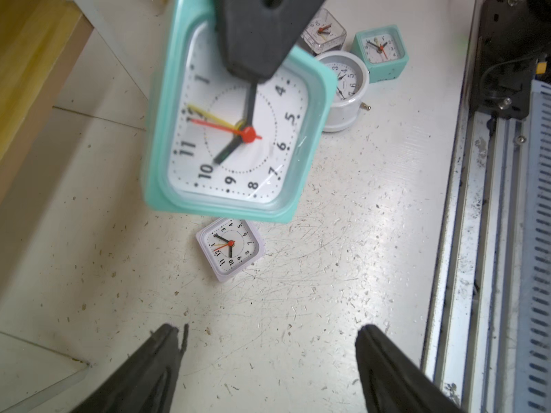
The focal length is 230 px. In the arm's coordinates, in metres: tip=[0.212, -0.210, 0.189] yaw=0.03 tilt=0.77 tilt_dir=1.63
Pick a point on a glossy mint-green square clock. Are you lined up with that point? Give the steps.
Glossy mint-green square clock: pixel (378, 46)
Where the gripper would land if lowered vertically: (272, 301)
Offset right in the picture ≈ 0.148 m
Offset up in the picture ≈ 0.307 m
Picture right, in the arm's axes = (cos(yaw), sin(yaw)) = (cos(0.03), sin(0.03)) = (1.000, 0.030)
Picture up, in the arm's axes = (-sin(yaw), cos(yaw)) = (-0.030, 1.000)
Move = offset right · picture right + offset up · picture up = 0.148 · (1.000, 0.030) + 0.307 · (-0.030, 1.000) = (0.139, 0.311) m
Goal = tip + move = (0.212, -0.210) + (0.139, 0.311) = (0.351, 0.101) m
Length of the move = √(0.139² + 0.311²) = 0.341 m
Lined up (within 0.02 m)? 0.341 ≥ 0.02, so no
